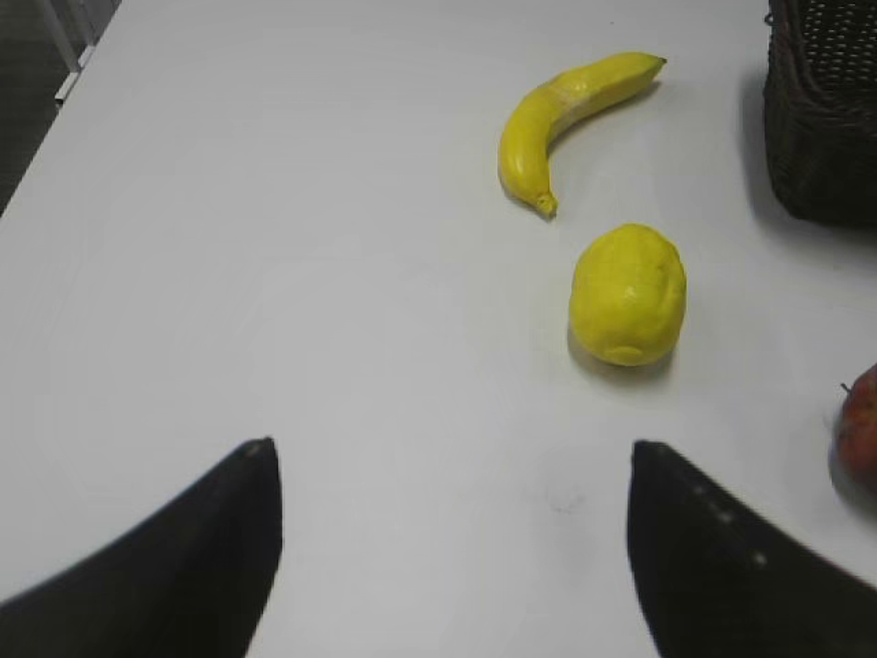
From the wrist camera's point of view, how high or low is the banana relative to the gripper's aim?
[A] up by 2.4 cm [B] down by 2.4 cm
A
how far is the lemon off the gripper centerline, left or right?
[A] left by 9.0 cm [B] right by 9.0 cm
B
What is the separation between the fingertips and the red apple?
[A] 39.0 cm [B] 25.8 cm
B
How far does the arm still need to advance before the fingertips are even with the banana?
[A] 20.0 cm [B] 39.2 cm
B
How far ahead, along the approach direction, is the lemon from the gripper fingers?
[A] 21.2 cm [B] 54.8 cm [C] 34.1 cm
A
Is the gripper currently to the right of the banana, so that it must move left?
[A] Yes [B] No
B
